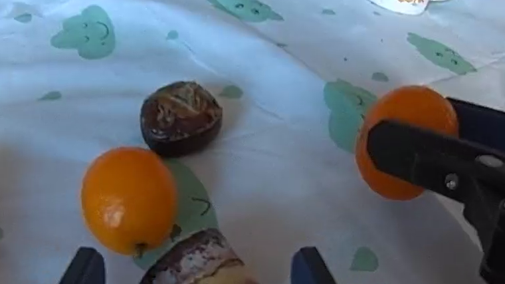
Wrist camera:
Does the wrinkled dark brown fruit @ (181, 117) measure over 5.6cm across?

No

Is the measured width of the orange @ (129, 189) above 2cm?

Yes

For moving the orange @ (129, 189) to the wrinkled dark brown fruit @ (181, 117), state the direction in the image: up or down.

Up

